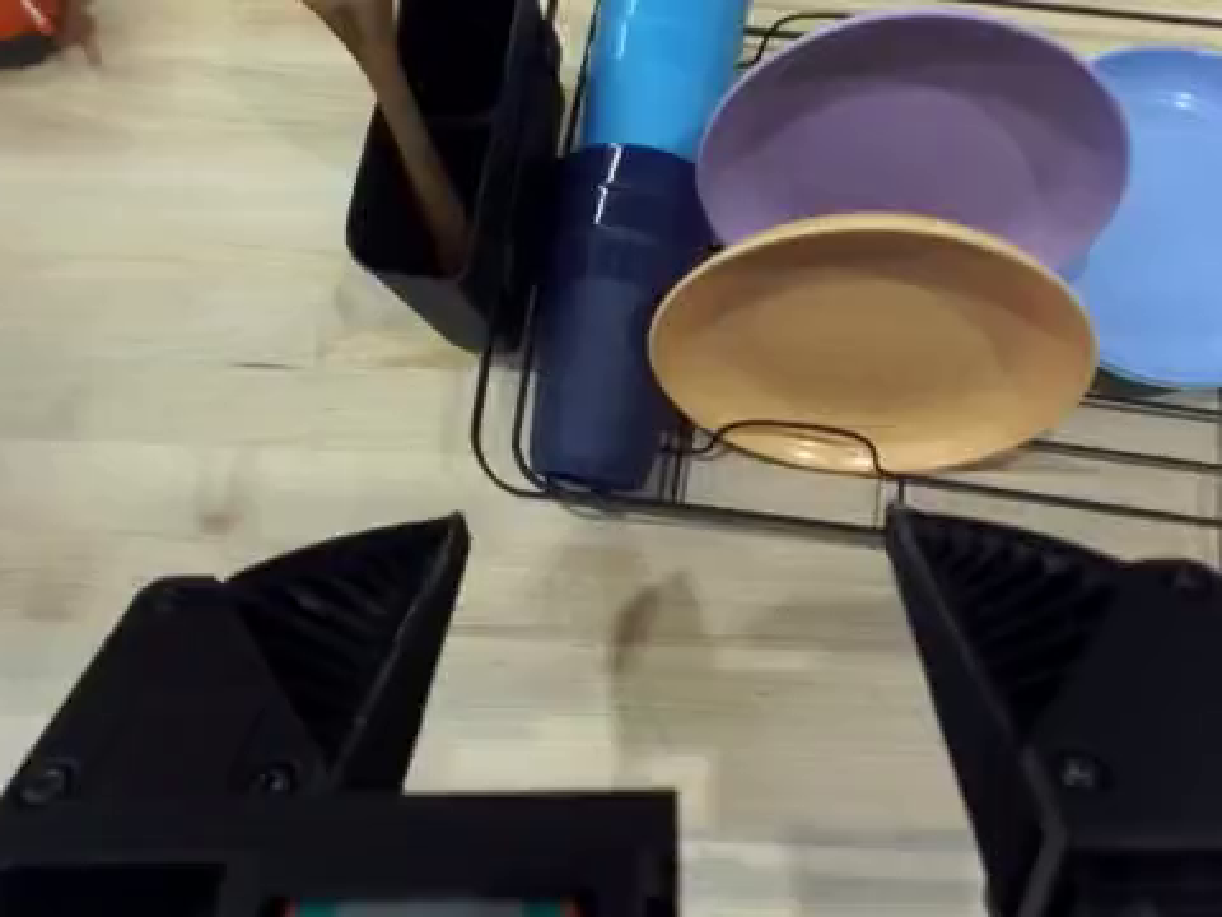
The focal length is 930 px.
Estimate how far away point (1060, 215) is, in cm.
40.6
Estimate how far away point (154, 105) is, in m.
0.532
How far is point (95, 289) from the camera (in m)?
0.506
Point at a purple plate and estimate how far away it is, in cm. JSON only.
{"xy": [920, 113], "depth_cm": 38.5}
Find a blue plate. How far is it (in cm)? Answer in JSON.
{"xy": [1220, 271], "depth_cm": 46.1}
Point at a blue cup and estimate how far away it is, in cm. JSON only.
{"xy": [632, 238], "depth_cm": 40.1}
